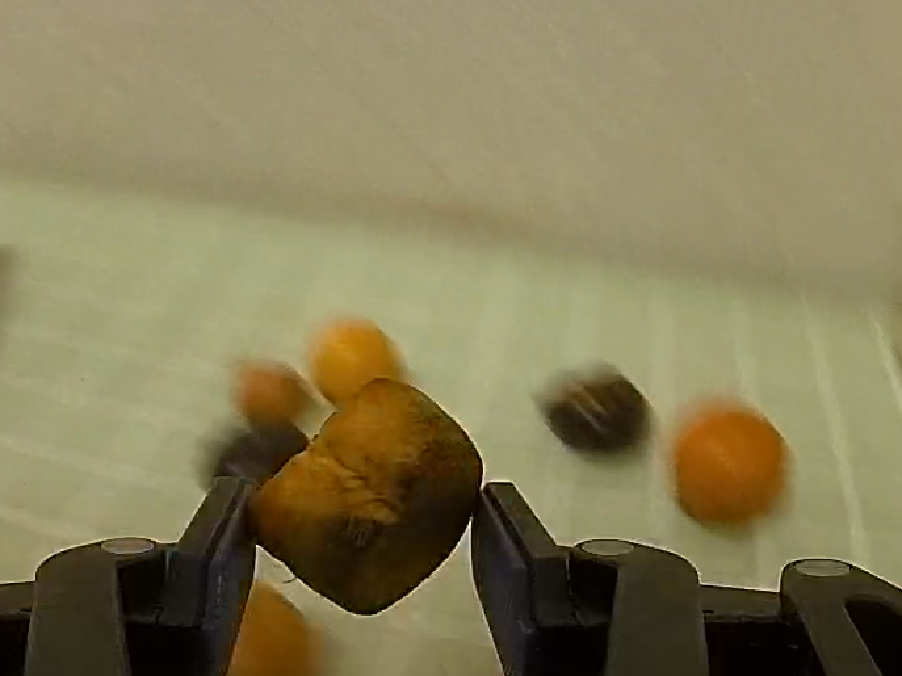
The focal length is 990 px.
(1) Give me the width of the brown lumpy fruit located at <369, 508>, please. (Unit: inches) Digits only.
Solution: 1.2
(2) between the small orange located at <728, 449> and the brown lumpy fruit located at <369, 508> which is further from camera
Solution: small orange
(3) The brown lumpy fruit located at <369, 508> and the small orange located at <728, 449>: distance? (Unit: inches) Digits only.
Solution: 8.6
